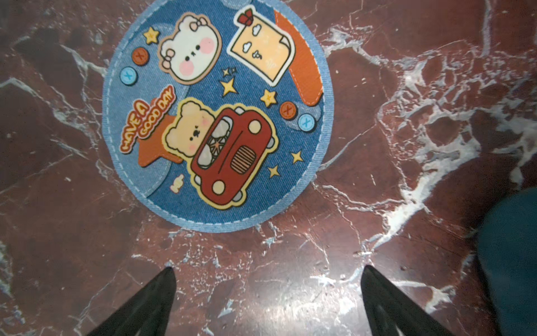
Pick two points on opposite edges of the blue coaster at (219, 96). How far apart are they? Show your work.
Physical size ≈ 18.1 cm
Edge pixels: (103, 116), (332, 116)
Apparent size = 332 − 103 = 229 px
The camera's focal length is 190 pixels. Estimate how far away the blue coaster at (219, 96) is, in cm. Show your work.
Distance = focal length × physical size ÷ apparent size = 190 × 18.1 ÷ 229 = 15.0 cm
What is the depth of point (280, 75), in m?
0.147
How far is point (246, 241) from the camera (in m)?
0.148
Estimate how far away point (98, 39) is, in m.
0.152
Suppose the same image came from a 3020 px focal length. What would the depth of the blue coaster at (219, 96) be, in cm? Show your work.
Distance = focal length × physical size ÷ apparent size = 3020 × 18.1 ÷ 229 = 238.7 cm
